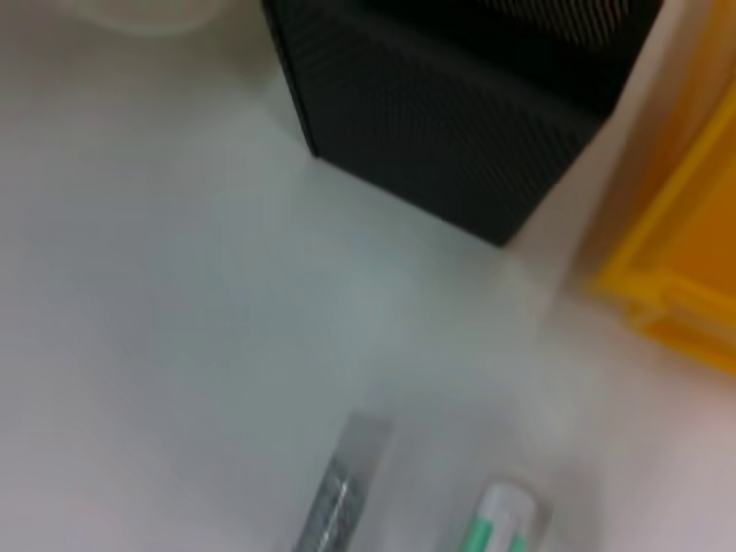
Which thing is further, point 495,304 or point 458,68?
point 495,304

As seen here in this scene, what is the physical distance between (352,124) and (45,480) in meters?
0.14

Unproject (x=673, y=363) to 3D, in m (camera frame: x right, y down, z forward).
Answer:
(0.092, 0.027, 0.217)

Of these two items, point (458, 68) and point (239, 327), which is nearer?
point (458, 68)

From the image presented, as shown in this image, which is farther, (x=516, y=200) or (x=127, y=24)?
(x=127, y=24)

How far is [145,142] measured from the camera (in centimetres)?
23.2

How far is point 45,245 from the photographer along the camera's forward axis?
227 mm

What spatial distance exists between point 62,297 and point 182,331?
0.04 meters

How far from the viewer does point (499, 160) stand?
15.6 centimetres

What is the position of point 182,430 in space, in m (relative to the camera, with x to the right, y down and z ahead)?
(-0.060, 0.047, 0.216)

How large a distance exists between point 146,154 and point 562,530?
176 millimetres

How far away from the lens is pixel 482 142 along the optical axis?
15.2 cm

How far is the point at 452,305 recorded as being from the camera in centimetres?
22.1

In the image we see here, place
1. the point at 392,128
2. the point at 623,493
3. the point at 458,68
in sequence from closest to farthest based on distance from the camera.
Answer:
the point at 458,68 → the point at 392,128 → the point at 623,493

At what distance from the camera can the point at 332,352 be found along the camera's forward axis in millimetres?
219

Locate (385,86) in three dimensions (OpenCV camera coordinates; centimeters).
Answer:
(0.2, -4.1, 14.9)

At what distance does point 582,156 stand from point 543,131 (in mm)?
102

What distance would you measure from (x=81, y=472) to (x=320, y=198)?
0.11 m

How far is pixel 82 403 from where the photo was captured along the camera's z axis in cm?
21.8

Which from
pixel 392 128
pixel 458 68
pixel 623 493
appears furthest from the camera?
pixel 623 493

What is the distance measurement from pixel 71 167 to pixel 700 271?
0.20m

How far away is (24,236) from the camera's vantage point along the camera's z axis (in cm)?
22.7

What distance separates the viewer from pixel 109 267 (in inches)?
8.86
